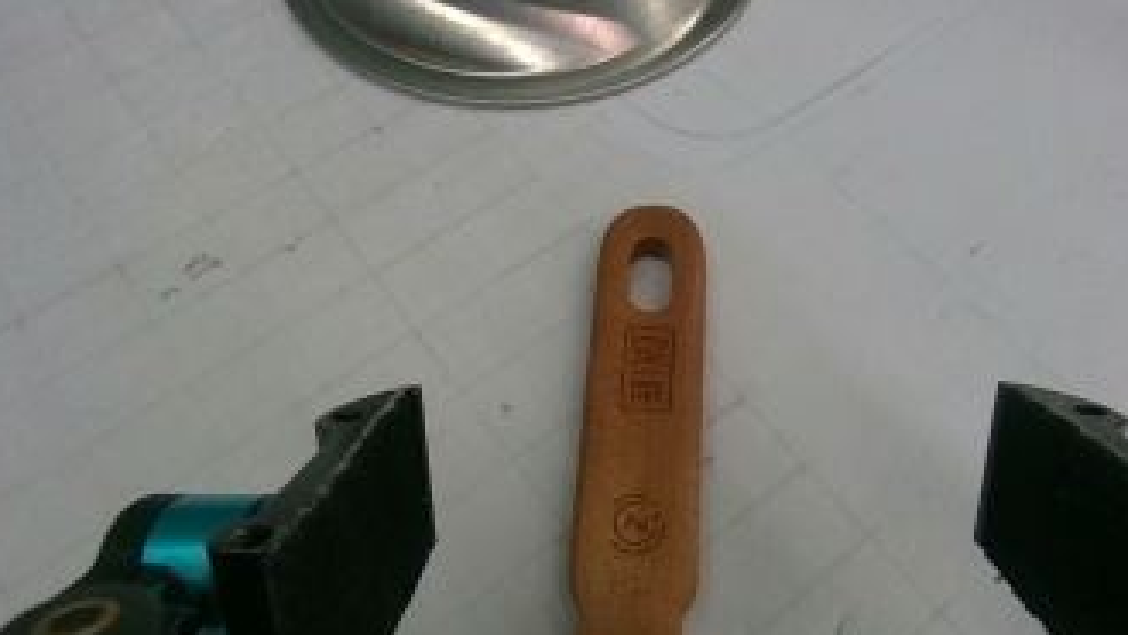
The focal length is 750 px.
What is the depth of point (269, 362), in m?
0.166
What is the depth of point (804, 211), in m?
0.186
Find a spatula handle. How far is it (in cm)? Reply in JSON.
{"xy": [636, 523], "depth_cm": 14.5}
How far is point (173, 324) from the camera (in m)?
0.170
